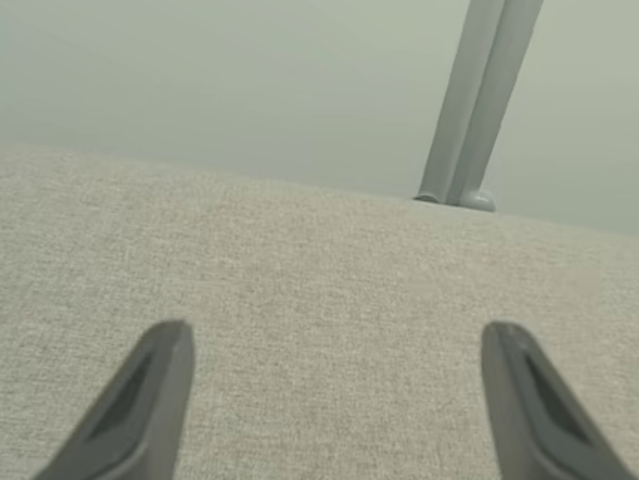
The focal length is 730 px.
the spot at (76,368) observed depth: 10 inches
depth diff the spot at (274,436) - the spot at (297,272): -4 inches
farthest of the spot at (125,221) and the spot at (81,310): the spot at (125,221)
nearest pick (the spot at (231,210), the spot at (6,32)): the spot at (231,210)
